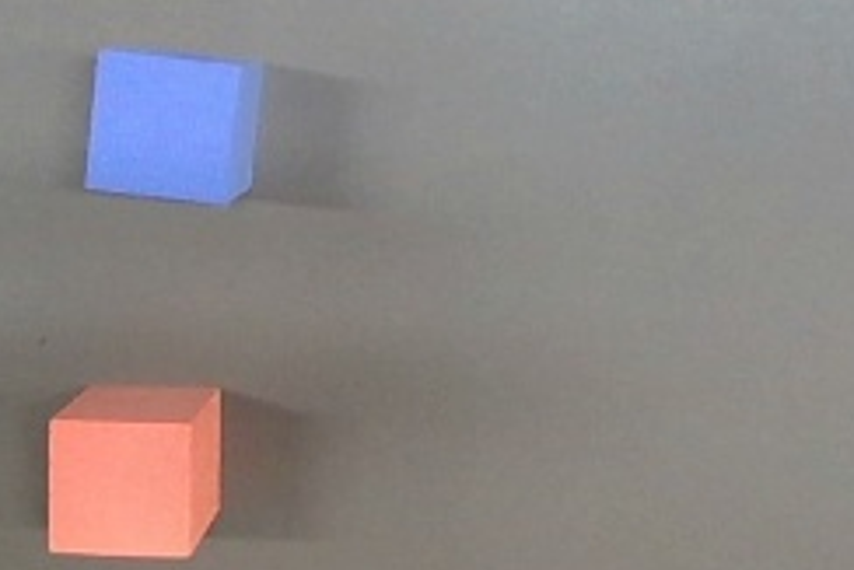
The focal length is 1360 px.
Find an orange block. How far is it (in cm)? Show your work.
Pixel: (131, 445)
Endpoints: (134, 386), (134, 554)
Size in the image = 554 - 386 = 168 px
Real size ≈ 7.5 cm
Depth = focal length · real size / size in the image = 1360 · 7.5 / 168 = 60.7 cm
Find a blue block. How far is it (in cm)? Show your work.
Pixel: (176, 113)
Endpoints: (168, 197), (180, 58)
Size in the image = √((180 - 168)² + (197 - 58)²) = 140 px
Real size ≈ 5.9 cm
Depth = focal length · real size / size in the image = 1360 · 5.9 / 140 = 57.3 cm
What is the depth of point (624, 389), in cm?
64.4
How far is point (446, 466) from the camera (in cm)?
64.7
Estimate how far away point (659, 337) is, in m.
0.641
